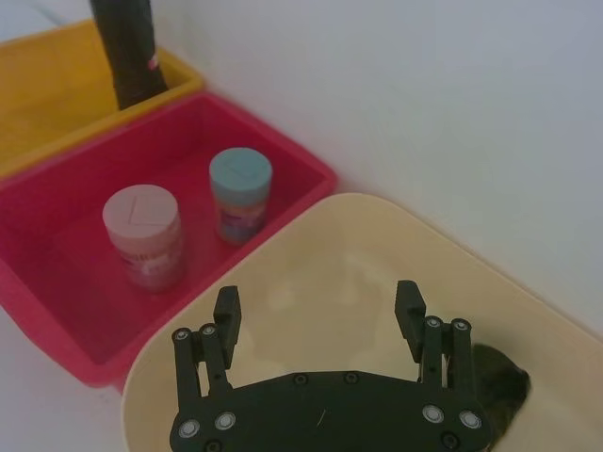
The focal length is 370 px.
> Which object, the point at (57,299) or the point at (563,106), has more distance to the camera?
point at (57,299)
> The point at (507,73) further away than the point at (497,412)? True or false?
False
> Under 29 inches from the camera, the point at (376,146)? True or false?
True
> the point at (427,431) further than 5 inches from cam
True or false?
False
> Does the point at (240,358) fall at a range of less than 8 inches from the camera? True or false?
False
